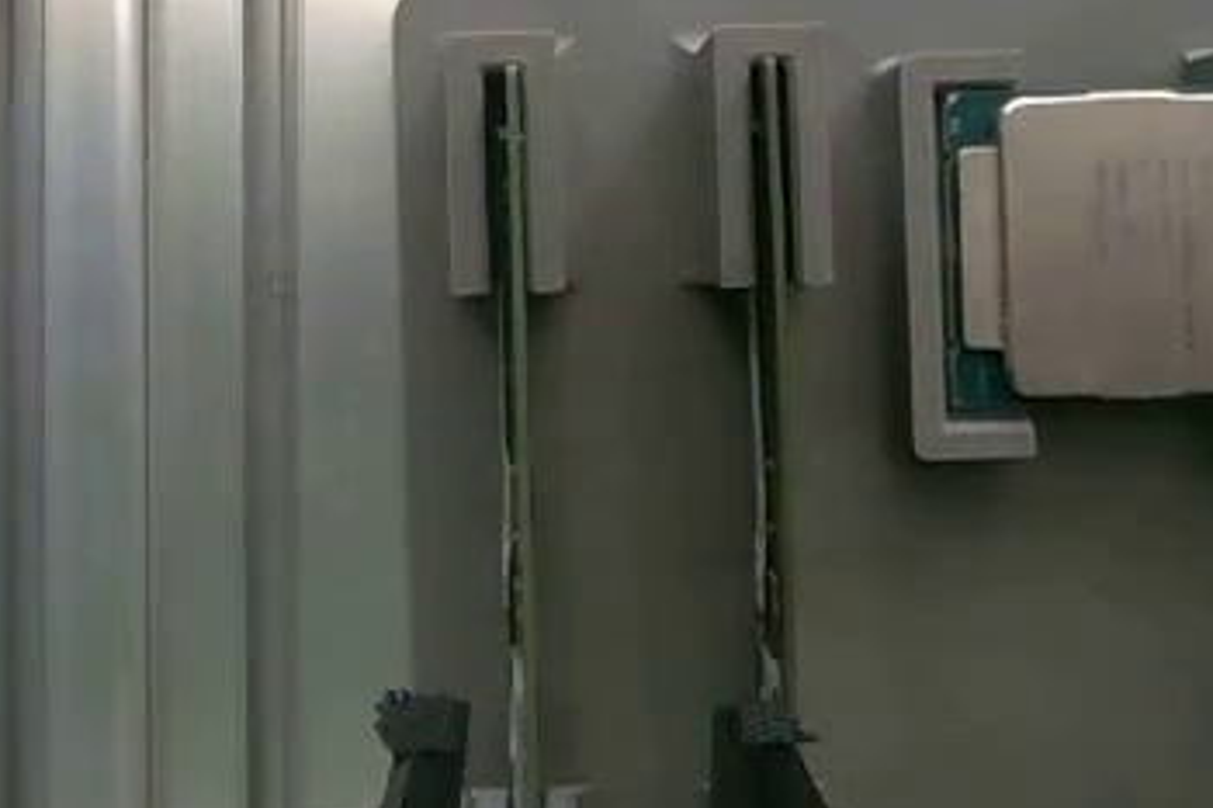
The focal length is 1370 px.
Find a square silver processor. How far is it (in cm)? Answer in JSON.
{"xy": [1131, 195], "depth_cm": 19.2}
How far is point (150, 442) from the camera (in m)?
0.213
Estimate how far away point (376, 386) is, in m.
0.210
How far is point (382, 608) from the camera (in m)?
0.209
